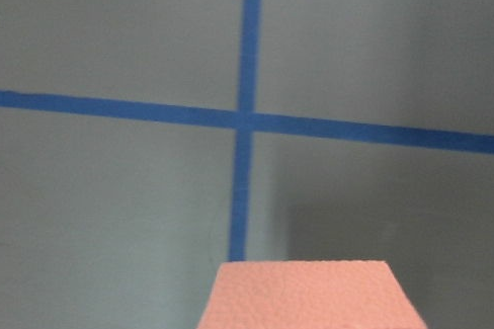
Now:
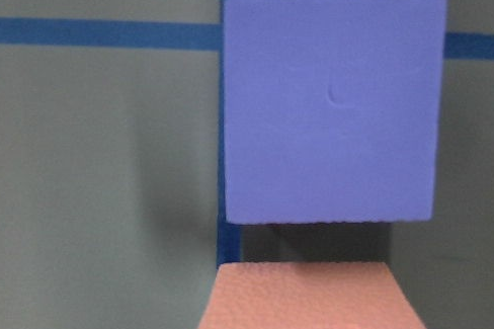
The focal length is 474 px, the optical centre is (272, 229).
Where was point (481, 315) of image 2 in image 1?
out of view
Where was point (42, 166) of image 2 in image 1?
out of view
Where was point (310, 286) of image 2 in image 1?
moved
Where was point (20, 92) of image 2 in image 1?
out of view
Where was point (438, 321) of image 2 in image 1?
out of view
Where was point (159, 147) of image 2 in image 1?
out of view
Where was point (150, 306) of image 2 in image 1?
out of view
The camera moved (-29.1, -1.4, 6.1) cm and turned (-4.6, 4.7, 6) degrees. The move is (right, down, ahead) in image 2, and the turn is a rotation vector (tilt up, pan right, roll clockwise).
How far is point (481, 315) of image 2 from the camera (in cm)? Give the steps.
Match in image 1: out of view, so can't triangulate
Depth ≈ 20.9 cm
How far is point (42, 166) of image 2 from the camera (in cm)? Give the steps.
Match in image 1: out of view, so can't triangulate
Depth ≈ 19.5 cm
